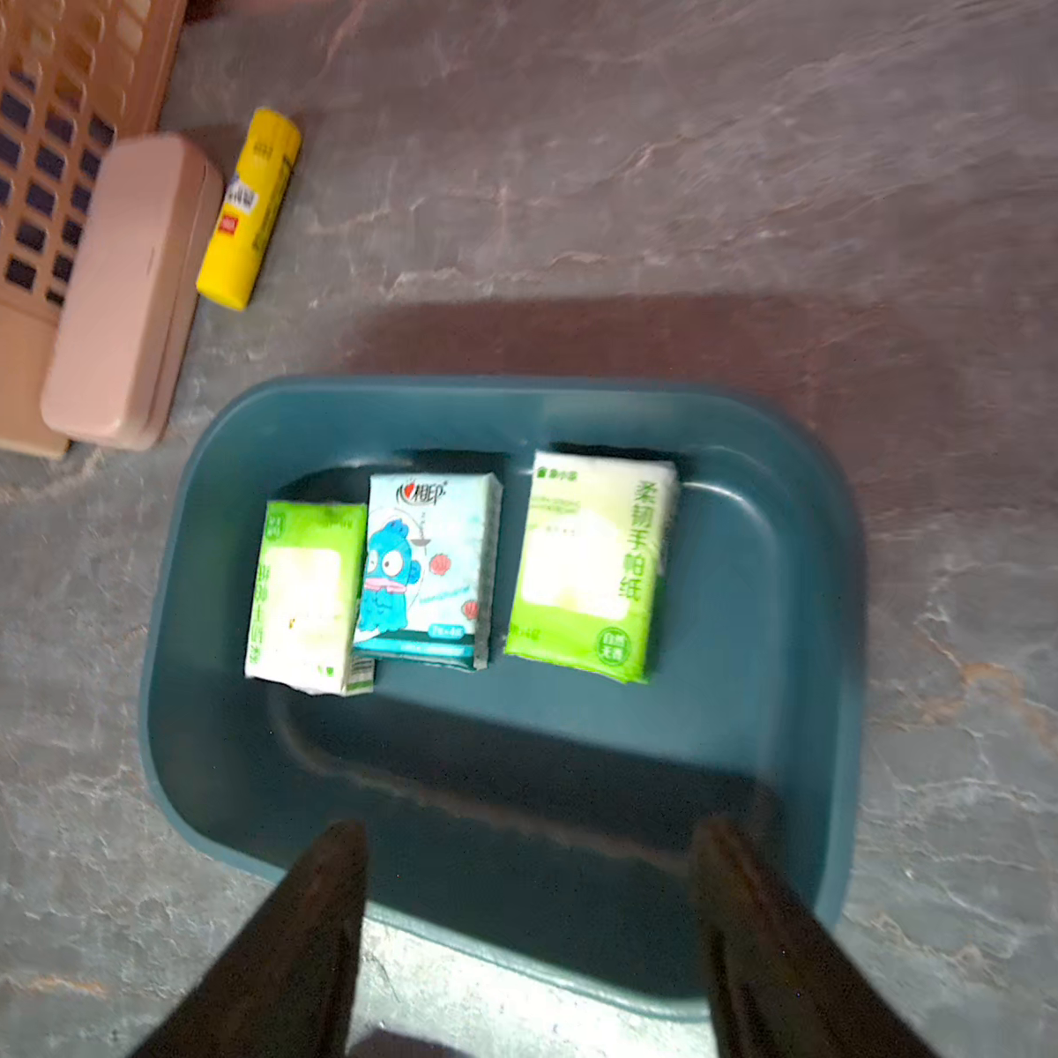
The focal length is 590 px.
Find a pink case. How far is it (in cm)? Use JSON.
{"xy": [129, 310], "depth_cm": 31.8}
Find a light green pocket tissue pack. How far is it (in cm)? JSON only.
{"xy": [599, 516], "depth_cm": 21.5}
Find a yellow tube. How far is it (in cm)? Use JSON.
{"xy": [258, 185], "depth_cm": 31.4}
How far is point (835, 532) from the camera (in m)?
0.170
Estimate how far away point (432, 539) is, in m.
0.235
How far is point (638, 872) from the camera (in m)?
0.215
